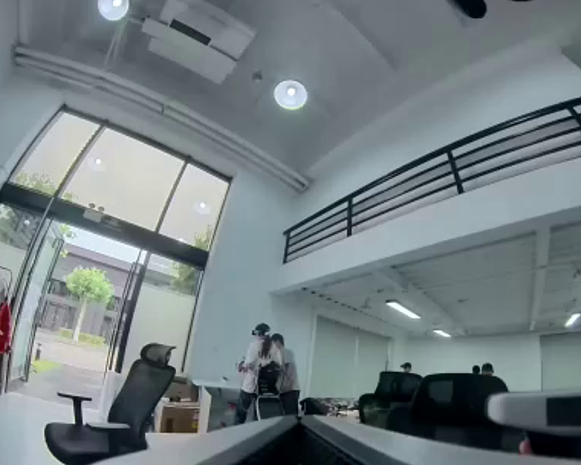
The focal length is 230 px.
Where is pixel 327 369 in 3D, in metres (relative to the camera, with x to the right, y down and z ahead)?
(0.751, 2.638, 3.916)

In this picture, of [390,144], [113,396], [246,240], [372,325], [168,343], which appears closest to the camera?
[113,396]

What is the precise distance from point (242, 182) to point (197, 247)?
57.64 inches

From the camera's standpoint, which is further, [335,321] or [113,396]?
[335,321]

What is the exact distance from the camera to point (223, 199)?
4.192 meters

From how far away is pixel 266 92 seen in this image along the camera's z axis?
3.865 m

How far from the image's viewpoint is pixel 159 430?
1579 millimetres

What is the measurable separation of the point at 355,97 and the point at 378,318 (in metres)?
4.638

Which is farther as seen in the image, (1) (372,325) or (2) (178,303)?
(1) (372,325)

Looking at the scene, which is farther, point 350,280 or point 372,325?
point 372,325

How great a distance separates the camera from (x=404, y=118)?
322.0 cm

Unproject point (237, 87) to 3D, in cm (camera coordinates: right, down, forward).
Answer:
(-87.2, -250.5, 384.1)

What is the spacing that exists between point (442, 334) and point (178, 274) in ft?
18.186

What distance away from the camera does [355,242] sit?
2.719m

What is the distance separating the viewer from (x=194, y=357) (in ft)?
8.856

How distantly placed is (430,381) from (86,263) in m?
3.979

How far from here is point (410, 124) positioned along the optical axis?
3084mm

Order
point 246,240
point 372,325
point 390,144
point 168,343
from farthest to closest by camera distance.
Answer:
point 372,325, point 246,240, point 390,144, point 168,343

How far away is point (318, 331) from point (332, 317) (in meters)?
0.428

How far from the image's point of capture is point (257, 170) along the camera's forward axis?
4420 mm

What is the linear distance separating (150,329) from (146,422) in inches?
85.01

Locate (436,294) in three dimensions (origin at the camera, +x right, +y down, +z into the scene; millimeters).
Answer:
(2383, 891, 3283)

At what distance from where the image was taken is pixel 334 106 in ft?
12.505
